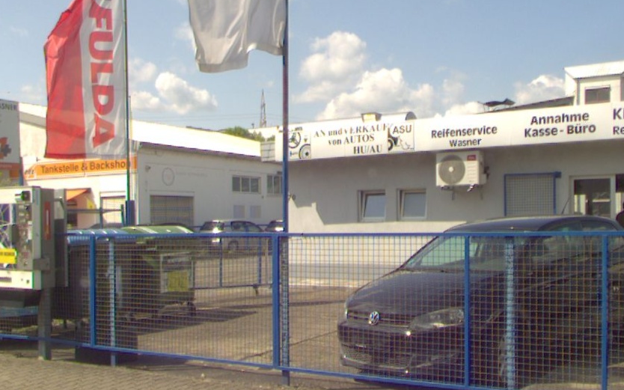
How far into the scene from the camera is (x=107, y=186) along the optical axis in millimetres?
31104

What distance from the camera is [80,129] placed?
41.9 feet

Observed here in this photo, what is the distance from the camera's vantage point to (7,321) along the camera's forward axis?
8714 mm

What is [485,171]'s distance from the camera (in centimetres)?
1477

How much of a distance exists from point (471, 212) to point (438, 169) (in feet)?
3.70

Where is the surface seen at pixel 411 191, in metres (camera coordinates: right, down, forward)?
(2.17, -0.07, 16.11)

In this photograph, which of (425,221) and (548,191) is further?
(425,221)

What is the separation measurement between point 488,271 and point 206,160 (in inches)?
1150

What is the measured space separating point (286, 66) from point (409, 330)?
2372mm

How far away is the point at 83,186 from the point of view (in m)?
31.9

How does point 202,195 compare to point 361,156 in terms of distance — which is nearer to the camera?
point 361,156

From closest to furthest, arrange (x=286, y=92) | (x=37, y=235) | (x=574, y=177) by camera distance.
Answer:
1. (x=286, y=92)
2. (x=37, y=235)
3. (x=574, y=177)

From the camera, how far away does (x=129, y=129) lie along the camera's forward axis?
13.3 meters

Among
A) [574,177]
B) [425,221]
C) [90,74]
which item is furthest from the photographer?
[425,221]

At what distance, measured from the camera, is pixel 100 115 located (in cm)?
1296

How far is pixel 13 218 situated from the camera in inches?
304

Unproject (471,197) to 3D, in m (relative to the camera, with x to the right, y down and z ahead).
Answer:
(3.28, 0.06, 15.11)

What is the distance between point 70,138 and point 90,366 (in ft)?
20.5

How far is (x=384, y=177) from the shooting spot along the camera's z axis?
16.2 metres

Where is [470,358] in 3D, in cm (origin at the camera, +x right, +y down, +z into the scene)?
(116, 115, 534)

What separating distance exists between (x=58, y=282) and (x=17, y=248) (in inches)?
21.8

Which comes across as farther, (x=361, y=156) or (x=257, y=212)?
(x=257, y=212)

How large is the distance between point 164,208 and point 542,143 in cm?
2080
